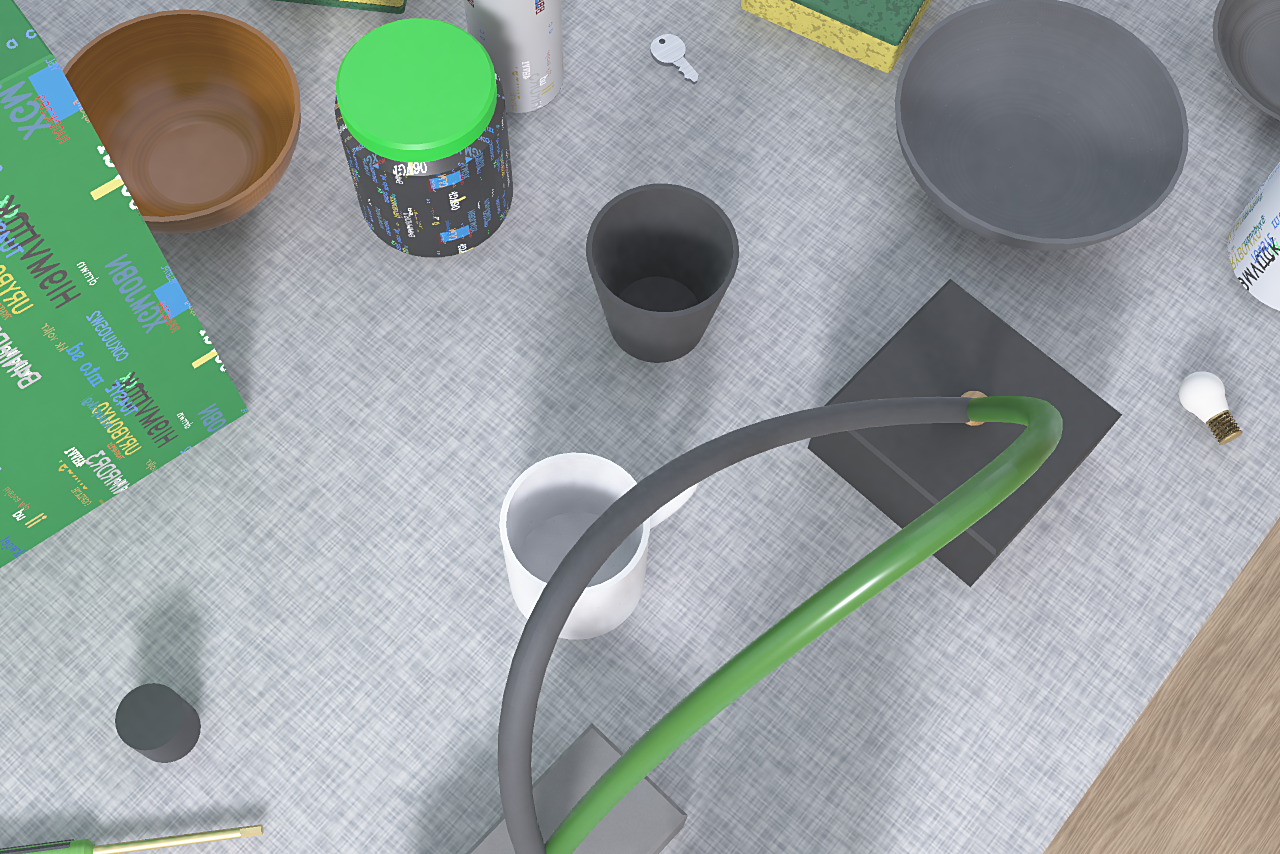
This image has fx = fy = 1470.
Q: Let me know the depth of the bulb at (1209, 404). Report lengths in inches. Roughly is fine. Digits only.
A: 31
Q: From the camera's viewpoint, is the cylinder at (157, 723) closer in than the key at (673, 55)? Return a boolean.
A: True
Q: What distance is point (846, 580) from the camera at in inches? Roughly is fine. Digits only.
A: 18
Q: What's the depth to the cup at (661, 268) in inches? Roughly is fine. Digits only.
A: 32
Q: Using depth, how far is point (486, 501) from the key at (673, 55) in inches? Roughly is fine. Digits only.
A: 12
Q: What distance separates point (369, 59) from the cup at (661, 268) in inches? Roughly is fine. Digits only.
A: 8
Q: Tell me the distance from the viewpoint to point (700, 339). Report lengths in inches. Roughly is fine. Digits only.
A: 32
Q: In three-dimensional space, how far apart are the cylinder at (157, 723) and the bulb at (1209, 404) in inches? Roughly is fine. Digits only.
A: 22
